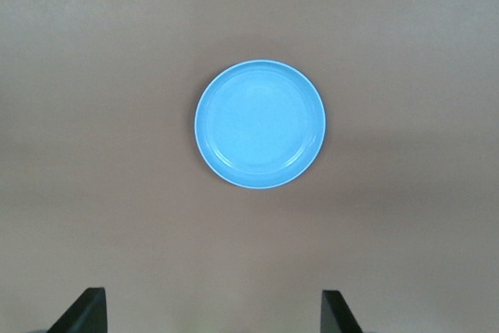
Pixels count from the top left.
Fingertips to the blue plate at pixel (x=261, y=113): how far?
42.4cm

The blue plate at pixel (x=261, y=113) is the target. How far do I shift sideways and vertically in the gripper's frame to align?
right 4.5cm, then up 9.1cm

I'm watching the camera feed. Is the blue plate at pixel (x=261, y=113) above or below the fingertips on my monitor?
above

